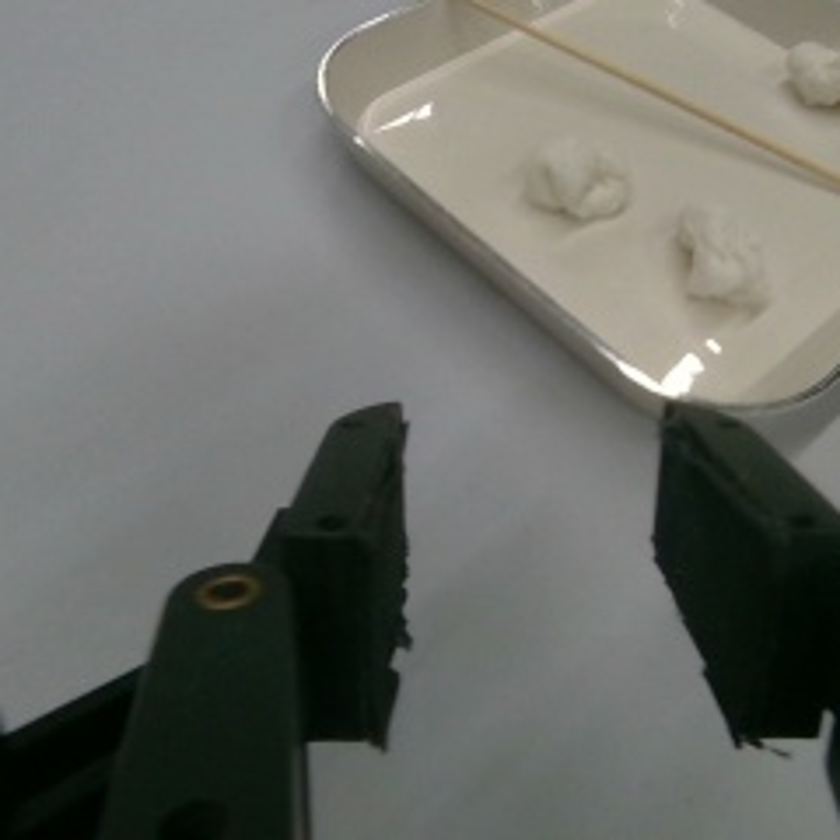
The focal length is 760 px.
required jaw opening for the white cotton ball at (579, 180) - 2.6 centimetres.
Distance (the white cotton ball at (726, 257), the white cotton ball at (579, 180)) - 4.1 centimetres.
